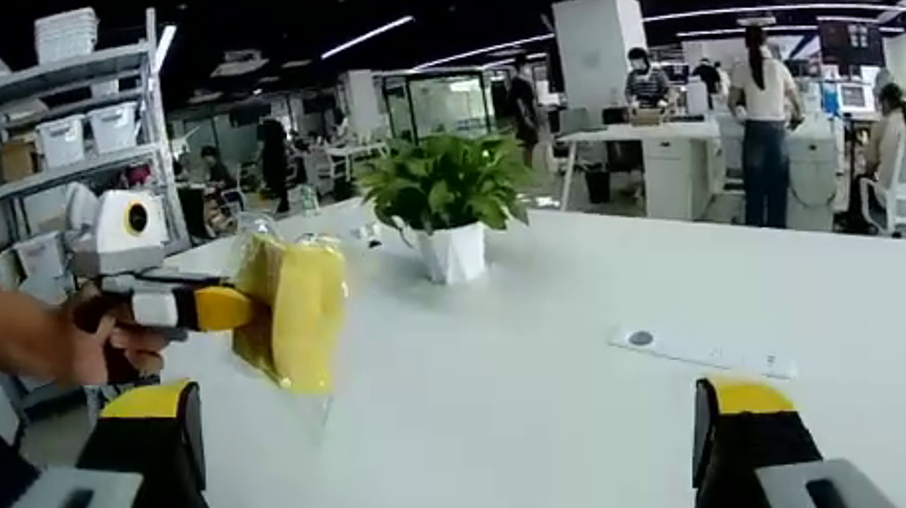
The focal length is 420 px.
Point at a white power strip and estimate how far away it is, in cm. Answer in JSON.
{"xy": [667, 344], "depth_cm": 54.2}
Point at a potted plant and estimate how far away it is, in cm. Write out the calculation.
Location: (448, 186)
Endpoints: (414, 231), (514, 141)
Size in pixels = √((514 − 414)² + (231 − 141)²) = 135 px
Actual size ≈ 29.0 cm
Depth = focal length × actual size ÷ size in pixels = 420 × 29.0 ÷ 135 = 90.2 cm
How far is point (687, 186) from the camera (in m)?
2.77
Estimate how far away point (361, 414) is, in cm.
50.5
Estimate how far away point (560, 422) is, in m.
0.44
